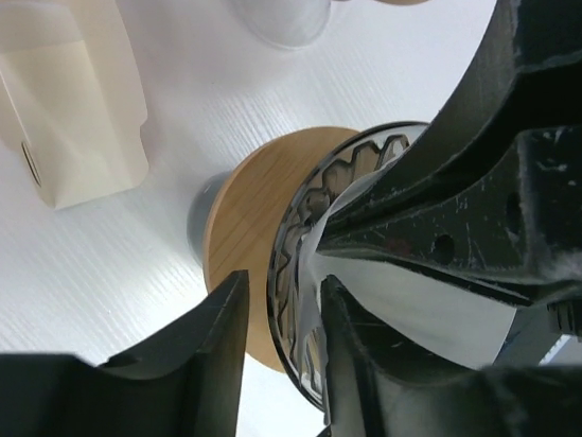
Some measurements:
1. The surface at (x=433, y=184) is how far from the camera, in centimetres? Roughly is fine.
10 centimetres
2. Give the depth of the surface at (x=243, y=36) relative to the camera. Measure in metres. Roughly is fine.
0.31 metres
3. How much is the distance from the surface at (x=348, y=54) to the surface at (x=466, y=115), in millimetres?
288 millimetres
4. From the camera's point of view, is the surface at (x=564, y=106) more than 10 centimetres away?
nope
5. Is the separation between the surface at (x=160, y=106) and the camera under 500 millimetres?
yep
